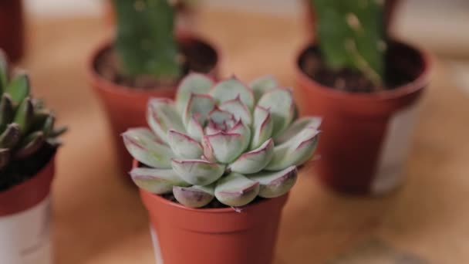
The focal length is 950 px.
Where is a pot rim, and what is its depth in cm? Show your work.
Position in the image: (200, 210)
Edges: (140, 191), (288, 194)
Apparent size = √((288 - 140)² + (194 - 191)²) = 148 px
Physical size ≈ 5.4 cm
Depth = focal length × physical size / apparent size = 950 × 5.4 / 148 = 34.7 cm
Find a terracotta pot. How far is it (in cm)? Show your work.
Position in the image: (366, 126)
Edges: (332, 186), (409, 45)
Apparent size = √((409 - 332)² + (186 - 45)²) = 161 px
Physical size ≈ 7.1 cm
Depth = focal length × physical size / apparent size = 950 × 7.1 / 161 = 41.9 cm
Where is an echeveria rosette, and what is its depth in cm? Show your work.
Position in the image: (221, 141)
Edges: (130, 152), (318, 132)
Apparent size = √((318 - 130)² + (152 - 132)²) = 189 px
Physical size ≈ 6.9 cm
Depth = focal length × physical size / apparent size = 950 × 6.9 / 189 = 34.7 cm
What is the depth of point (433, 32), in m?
0.568
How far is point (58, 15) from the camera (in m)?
0.587
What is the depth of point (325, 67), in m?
0.443
